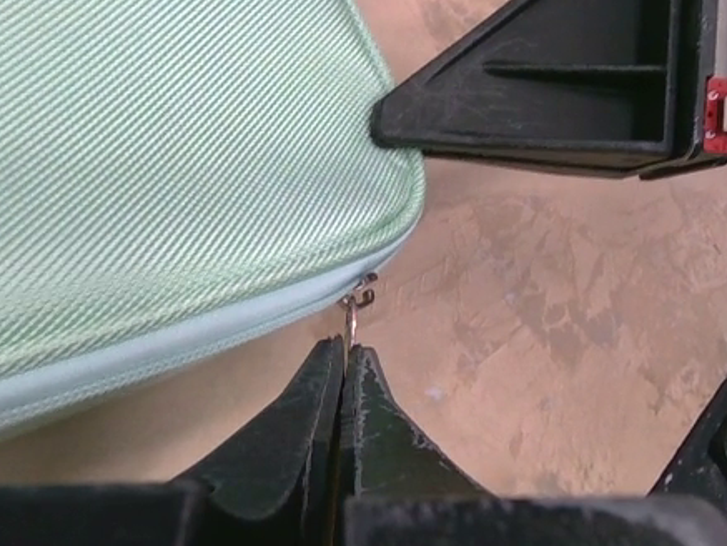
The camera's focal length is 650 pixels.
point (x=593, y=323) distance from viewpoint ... 35.4 centimeters
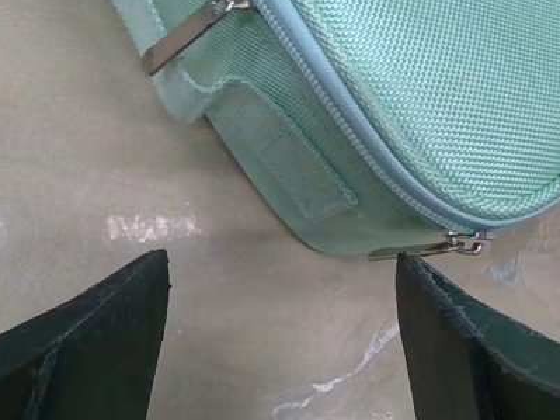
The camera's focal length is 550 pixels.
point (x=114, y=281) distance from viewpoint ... 12.4 centimeters
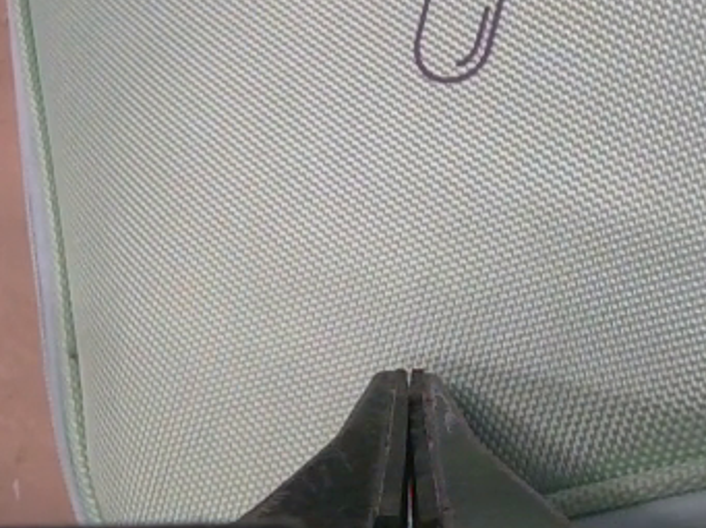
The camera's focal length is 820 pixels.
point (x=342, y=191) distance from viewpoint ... 15.8 centimeters
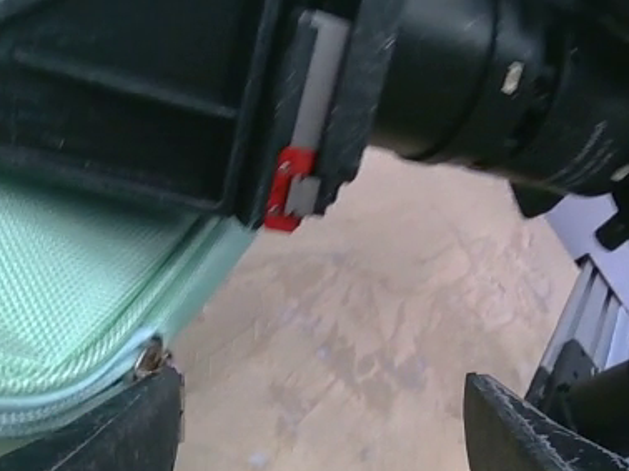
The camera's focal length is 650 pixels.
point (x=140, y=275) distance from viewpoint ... 16.2 centimeters
